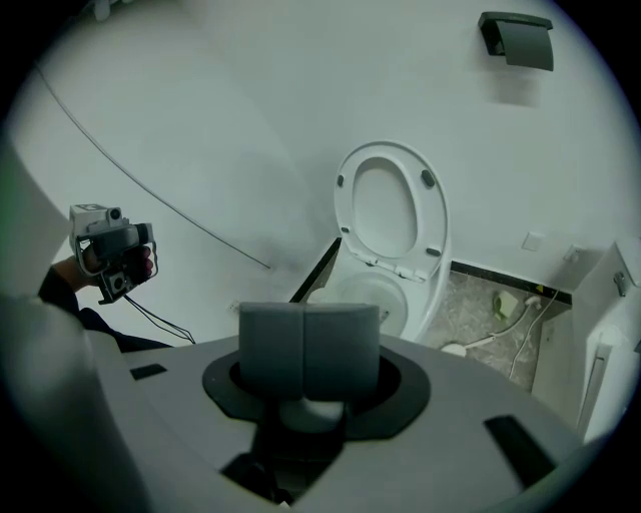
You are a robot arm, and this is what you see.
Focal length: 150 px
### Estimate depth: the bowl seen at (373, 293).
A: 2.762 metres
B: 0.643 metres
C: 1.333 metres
B

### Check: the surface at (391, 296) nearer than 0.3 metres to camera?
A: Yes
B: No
B

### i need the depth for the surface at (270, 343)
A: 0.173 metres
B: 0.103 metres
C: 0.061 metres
C

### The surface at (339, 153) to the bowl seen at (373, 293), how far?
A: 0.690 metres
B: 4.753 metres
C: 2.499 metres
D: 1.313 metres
A

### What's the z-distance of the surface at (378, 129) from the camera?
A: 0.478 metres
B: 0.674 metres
A

